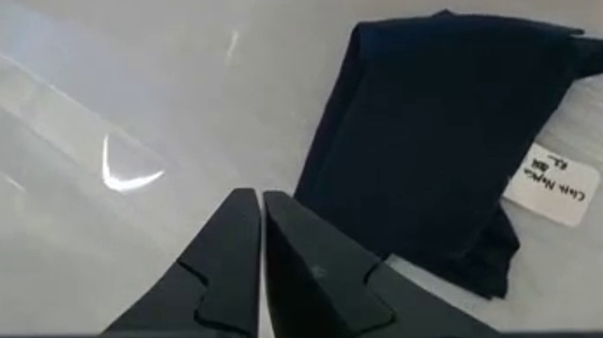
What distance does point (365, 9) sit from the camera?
40.1 centimetres

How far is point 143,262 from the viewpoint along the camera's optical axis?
396 millimetres

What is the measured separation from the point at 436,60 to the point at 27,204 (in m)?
0.330

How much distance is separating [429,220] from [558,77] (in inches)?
4.05

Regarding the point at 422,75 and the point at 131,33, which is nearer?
the point at 422,75

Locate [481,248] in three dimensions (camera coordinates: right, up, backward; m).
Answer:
(0.093, -0.041, -0.320)

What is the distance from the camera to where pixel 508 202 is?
1.119 ft

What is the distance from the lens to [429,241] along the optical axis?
0.318m

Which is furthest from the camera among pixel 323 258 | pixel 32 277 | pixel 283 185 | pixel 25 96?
pixel 25 96

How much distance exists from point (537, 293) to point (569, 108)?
0.106 metres

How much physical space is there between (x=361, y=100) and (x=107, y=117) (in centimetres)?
21.8

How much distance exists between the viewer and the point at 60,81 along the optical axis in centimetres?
46.3

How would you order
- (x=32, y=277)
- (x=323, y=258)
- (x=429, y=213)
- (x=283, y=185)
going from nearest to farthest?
(x=323, y=258) → (x=429, y=213) → (x=283, y=185) → (x=32, y=277)

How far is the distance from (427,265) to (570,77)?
127 millimetres

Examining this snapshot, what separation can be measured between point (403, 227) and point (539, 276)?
76 mm

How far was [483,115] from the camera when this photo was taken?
12.80 inches

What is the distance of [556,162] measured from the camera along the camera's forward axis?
0.340 m

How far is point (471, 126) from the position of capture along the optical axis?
1.066 feet

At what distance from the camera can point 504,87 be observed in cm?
32.5

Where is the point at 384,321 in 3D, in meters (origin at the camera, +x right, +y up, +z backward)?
(0.009, -0.016, -0.065)

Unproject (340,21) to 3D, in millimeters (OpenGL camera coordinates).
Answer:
(27, 105, -403)

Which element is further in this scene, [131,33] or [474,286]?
[131,33]

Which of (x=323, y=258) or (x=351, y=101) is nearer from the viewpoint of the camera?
(x=323, y=258)
